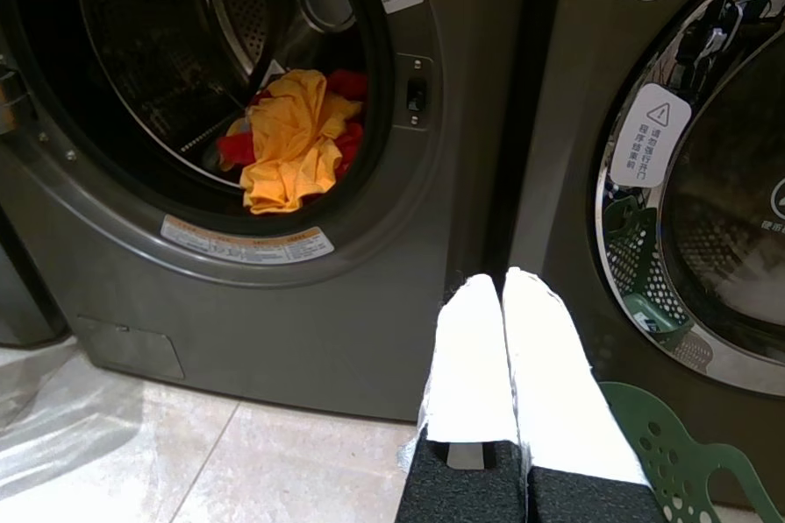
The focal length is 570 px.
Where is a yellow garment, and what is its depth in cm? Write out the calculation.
Position in the image: (296, 117)
Edges: (270, 212), (317, 71)
Apparent size = sqrt((317 - 270)^2 + (212 - 71)^2) = 149 px
Real size ≈ 20.0 cm
Distance = focal length * real size / apparent size = 570 * 20.0 / 149 = 76.5 cm
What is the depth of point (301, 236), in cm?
76.1
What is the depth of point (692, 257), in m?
0.616
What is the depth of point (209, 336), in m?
0.876
